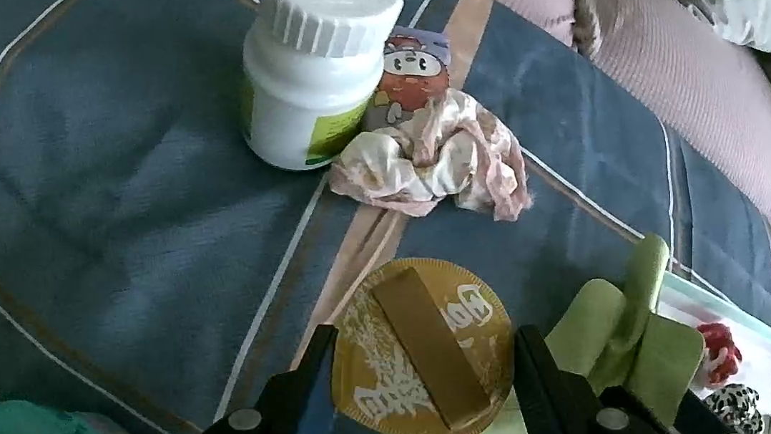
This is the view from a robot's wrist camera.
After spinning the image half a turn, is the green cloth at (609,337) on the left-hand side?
yes
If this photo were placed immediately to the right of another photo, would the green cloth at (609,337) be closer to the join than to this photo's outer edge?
no
